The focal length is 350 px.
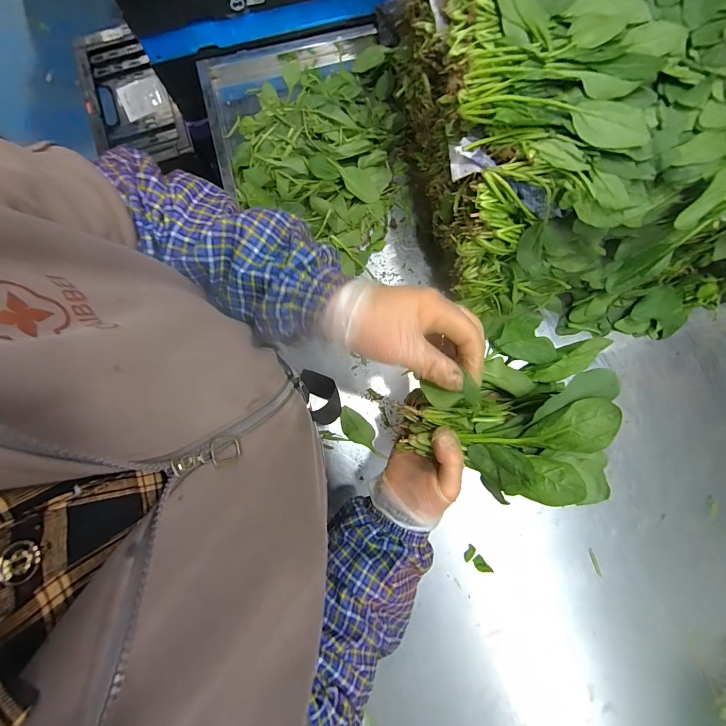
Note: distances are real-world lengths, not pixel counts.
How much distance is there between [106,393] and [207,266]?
13.6cm

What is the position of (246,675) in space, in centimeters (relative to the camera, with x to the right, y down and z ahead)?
(-6.2, 16.7, 18.6)

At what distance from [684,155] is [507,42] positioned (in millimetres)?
209

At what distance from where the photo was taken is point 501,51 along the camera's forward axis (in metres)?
0.360

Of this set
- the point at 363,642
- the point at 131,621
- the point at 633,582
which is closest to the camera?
the point at 131,621

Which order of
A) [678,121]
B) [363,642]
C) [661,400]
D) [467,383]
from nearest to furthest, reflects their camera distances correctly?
[467,383], [363,642], [678,121], [661,400]

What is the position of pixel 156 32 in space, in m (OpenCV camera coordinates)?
(-0.325, -0.522, 0.551)

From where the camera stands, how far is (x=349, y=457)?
526 millimetres

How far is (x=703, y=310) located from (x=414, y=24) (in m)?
0.612

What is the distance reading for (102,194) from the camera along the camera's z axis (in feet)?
0.838

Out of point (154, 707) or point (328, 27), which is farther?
point (328, 27)

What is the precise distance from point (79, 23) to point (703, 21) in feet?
7.440

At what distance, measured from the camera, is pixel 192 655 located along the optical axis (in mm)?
171

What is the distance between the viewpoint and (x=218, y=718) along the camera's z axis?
0.560ft

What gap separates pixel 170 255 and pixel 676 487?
0.736 m

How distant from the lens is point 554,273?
1.570ft

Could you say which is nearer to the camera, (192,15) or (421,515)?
(421,515)

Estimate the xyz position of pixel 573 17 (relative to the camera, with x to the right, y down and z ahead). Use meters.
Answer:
(0.220, -0.361, 0.365)

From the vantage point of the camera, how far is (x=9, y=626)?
0.121 meters

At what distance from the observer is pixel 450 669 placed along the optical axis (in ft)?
1.643

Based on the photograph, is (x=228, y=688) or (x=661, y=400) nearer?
(x=228, y=688)

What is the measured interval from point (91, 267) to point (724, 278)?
0.786m

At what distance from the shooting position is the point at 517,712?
47.6cm
